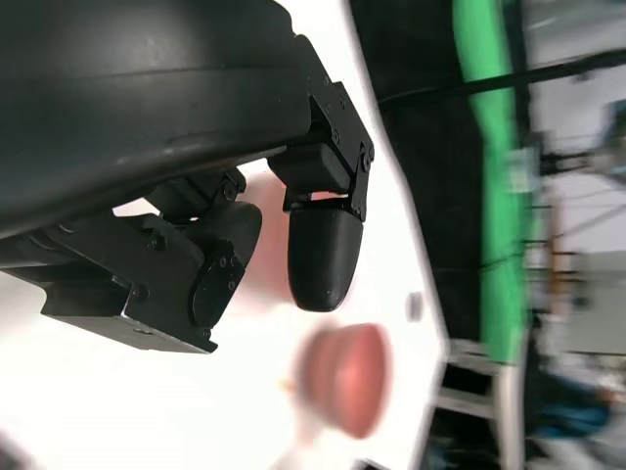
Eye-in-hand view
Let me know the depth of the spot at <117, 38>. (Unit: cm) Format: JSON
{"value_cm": 6}
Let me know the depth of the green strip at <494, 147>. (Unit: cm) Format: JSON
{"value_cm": 82}
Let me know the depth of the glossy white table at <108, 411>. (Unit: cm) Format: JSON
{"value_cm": 22}
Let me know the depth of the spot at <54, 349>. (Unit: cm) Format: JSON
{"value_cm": 20}
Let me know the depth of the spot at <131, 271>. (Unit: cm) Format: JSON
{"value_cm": 8}
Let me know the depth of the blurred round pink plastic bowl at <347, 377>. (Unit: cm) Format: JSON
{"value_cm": 37}
